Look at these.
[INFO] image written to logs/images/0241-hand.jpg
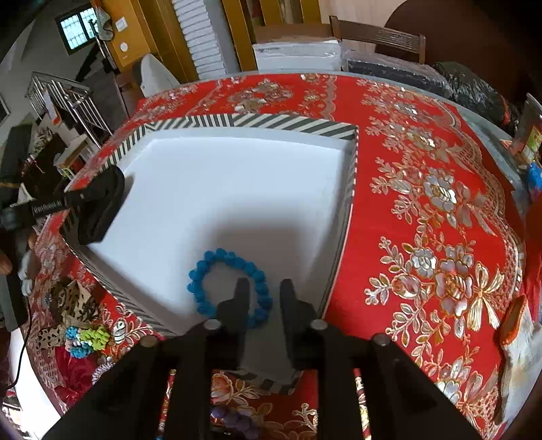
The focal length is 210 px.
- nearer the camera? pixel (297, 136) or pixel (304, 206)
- pixel (304, 206)
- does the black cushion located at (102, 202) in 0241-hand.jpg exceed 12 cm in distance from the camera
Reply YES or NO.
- YES
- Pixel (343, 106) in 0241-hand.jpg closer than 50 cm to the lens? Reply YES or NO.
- YES
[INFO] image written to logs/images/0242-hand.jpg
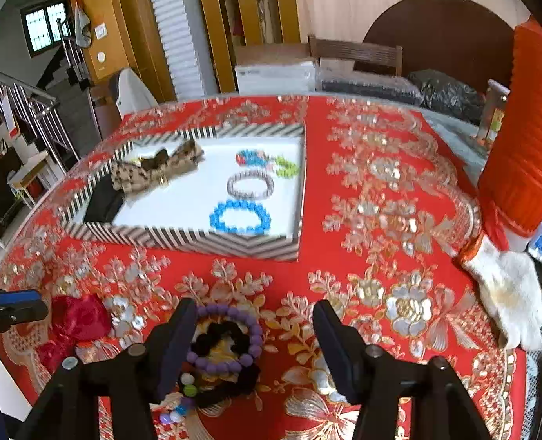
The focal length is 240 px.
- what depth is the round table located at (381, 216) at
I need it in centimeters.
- 25.5 cm
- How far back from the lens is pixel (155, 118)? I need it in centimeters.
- 58.8 cm
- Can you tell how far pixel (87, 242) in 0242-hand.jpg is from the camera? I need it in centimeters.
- 26.1 cm
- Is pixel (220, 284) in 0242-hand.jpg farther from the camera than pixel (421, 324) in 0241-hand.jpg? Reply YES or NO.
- YES
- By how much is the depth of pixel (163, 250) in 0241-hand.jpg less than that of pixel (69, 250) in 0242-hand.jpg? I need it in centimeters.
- 7.7 cm
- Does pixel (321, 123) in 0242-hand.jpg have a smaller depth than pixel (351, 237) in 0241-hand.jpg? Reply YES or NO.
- NO
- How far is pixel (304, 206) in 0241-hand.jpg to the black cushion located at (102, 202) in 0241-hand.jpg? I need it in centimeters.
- 23.4 cm
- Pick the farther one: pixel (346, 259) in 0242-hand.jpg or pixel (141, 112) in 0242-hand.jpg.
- pixel (141, 112) in 0242-hand.jpg
